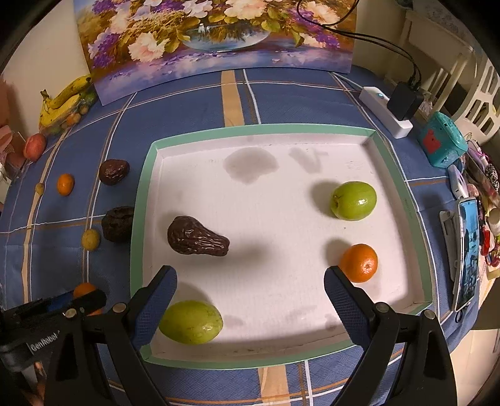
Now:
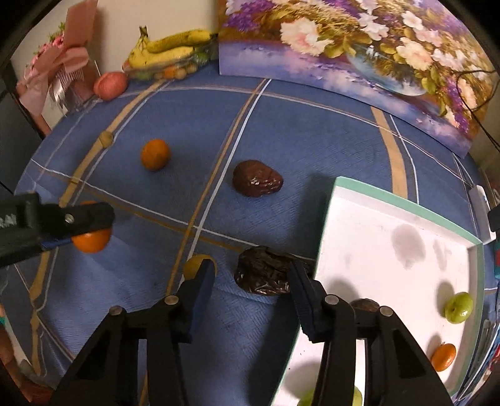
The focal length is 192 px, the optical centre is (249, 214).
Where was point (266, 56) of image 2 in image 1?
[127, 77]
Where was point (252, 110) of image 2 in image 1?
[117, 124]
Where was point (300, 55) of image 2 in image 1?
[149, 63]
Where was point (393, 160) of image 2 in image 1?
[228, 104]
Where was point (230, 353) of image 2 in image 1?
[118, 292]
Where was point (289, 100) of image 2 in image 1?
[145, 103]
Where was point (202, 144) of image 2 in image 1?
[89, 164]
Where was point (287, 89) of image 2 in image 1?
[145, 95]
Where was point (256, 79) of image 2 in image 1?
[126, 97]
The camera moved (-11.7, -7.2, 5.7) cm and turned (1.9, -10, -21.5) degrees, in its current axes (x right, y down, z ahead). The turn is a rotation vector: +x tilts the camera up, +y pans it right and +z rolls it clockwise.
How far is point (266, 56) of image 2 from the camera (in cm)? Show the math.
Match in image 1: (127, 77)
Lens distortion: too large to triangulate
Depth ≈ 24.8 cm
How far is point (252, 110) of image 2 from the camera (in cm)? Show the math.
Match in image 1: (117, 124)
Lens distortion: too large to triangulate
Depth ≈ 23.3 cm
